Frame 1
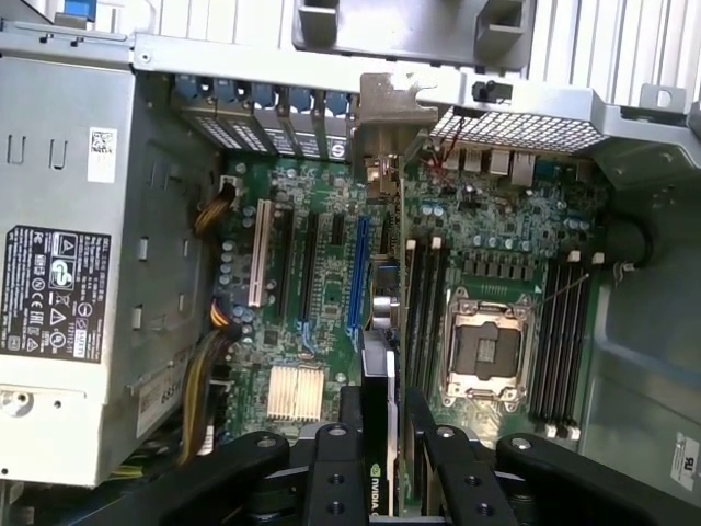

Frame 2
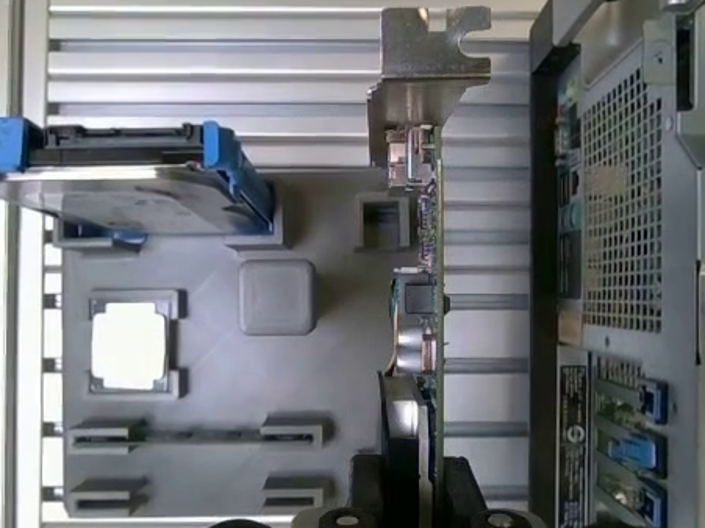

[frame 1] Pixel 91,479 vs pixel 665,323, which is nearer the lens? pixel 91,479
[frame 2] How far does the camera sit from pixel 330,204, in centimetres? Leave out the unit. 37.6
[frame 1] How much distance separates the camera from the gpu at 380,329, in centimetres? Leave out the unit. 16.7
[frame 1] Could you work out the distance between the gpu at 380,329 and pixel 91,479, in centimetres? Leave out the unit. 17.7
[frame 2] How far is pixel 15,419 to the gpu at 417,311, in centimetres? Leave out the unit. 32.4
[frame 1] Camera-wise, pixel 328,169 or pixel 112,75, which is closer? pixel 112,75
